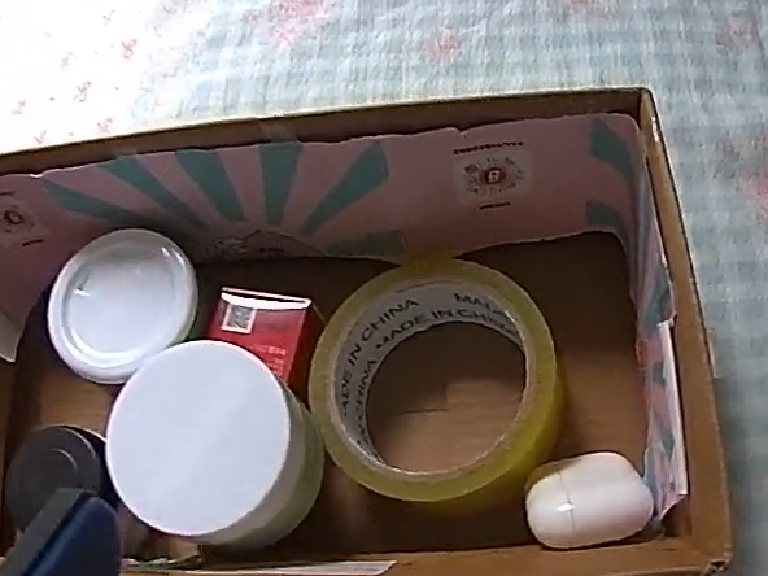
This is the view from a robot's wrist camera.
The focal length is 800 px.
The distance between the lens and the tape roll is 32.2 centimeters.
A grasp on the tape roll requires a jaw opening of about 9.8 centimeters.
